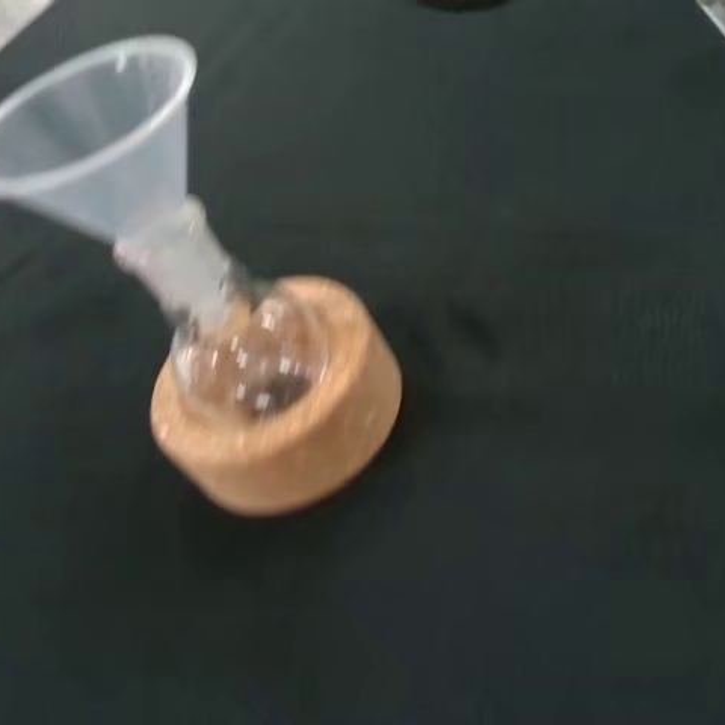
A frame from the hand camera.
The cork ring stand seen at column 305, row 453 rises 3.1cm from the table.
